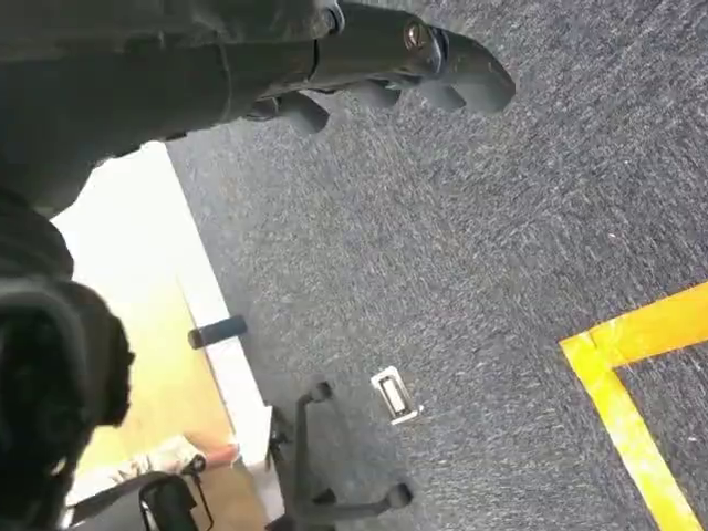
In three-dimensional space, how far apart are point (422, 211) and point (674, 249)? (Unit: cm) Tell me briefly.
The straight-line distance between point (422, 211) and point (674, 249) is 37.2 cm.
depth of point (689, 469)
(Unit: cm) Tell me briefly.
From the viewpoint of this photo, point (689, 469) is 50.6 cm away.
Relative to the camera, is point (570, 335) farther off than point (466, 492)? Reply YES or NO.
NO
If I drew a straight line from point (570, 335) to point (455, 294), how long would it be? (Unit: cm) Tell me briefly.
Point (570, 335) and point (455, 294) sit about 19.4 cm from each other.
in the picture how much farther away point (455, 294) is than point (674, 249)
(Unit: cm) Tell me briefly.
Subtracting the depth of point (674, 249) from that of point (455, 294) gives 26.3 cm.
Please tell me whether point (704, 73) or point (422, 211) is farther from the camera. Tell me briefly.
Ranking point (704, 73) and point (422, 211) by depth, the farther comes out as point (422, 211).
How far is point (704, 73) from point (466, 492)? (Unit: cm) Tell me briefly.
The distance of point (704, 73) from point (466, 492) is about 70.9 cm.
